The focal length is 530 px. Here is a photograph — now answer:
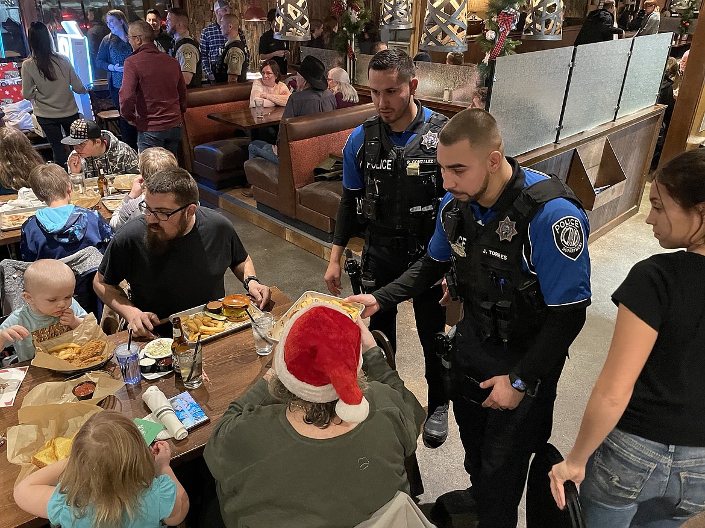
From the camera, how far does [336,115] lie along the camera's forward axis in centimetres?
475

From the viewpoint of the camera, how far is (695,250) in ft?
4.20

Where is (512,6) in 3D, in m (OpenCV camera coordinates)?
(1.38, -2.22, 4.54)

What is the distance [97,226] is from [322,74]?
2.78 m

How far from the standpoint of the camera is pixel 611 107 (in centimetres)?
461

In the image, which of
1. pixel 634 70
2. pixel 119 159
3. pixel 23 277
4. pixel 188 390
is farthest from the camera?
pixel 634 70

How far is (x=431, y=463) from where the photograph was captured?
8.41ft

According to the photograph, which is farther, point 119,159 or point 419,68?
point 419,68

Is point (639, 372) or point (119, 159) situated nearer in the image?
point (639, 372)

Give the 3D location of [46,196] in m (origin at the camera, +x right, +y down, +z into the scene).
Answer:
(-1.59, -0.35, 2.73)

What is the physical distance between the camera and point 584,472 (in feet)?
4.79

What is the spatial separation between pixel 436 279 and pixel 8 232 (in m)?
2.49

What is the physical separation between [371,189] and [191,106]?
4.00 m

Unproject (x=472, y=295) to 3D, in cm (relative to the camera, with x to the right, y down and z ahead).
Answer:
(44, 12, 194)

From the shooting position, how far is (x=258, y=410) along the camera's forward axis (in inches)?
54.6

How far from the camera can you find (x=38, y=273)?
2.02m

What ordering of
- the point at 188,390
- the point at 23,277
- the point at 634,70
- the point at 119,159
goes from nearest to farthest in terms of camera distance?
the point at 188,390
the point at 23,277
the point at 119,159
the point at 634,70

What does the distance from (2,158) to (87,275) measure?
4.62ft

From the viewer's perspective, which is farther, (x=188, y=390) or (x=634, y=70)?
(x=634, y=70)

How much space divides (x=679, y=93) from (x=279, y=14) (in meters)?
3.81

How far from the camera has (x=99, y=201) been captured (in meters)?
3.44

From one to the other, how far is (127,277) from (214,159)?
3514 mm

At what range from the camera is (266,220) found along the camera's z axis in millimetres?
5160
